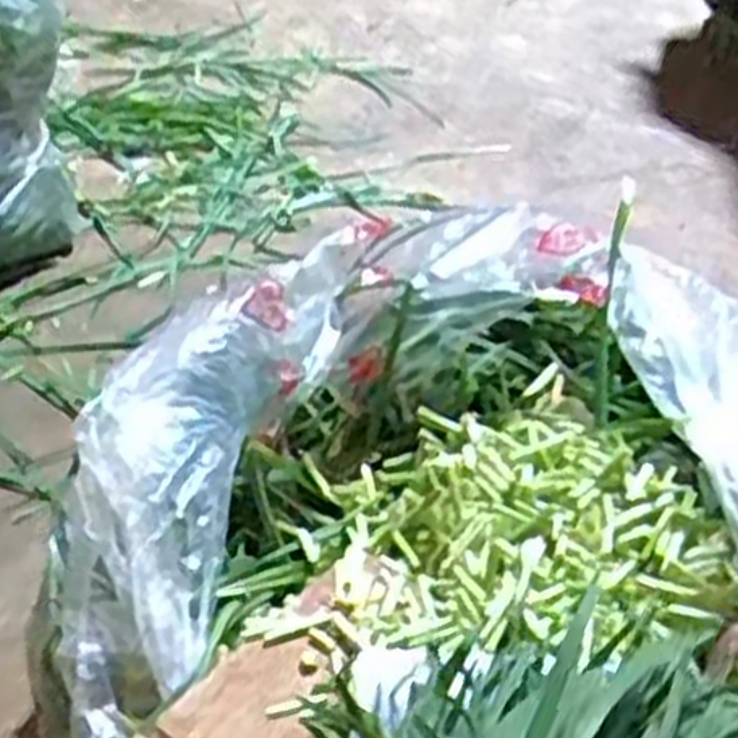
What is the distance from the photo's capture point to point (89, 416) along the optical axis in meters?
0.72

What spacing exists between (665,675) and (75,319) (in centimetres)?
88.9

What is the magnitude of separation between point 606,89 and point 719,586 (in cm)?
130.0

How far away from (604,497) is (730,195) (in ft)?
3.25

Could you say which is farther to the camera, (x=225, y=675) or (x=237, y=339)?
(x=237, y=339)

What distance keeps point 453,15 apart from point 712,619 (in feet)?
5.22

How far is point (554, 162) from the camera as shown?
1.65 meters

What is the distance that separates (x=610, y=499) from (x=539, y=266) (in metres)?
0.18

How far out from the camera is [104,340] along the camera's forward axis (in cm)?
126.8

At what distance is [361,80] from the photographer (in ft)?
5.97

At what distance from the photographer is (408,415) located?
79.2 cm

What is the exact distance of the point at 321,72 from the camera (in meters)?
1.84

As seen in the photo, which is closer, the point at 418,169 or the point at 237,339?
the point at 237,339

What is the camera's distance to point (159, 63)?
72.30 inches

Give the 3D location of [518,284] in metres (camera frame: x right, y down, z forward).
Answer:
(0.098, -0.054, 0.790)

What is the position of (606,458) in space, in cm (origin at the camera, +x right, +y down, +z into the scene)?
(14.4, 5.6, 72.2)

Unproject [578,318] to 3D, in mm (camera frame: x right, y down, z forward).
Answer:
(148, -34, 848)

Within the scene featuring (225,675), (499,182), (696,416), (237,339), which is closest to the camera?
(225,675)

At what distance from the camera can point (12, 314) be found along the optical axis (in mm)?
1310

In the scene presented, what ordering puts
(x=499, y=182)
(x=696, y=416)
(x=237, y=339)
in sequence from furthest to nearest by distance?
(x=499, y=182) → (x=237, y=339) → (x=696, y=416)

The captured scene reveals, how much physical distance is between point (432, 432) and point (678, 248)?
0.83m

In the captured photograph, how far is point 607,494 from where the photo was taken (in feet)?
2.29
